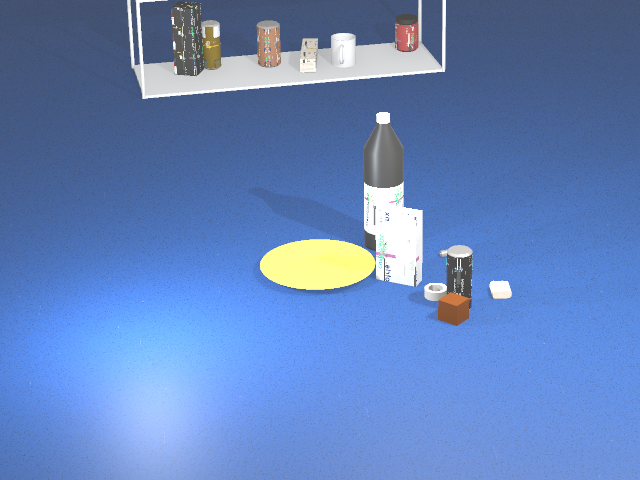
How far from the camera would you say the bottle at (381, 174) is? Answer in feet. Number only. 12.6
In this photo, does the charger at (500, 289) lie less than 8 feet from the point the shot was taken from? No
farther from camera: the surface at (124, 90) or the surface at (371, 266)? surface at (124, 90)
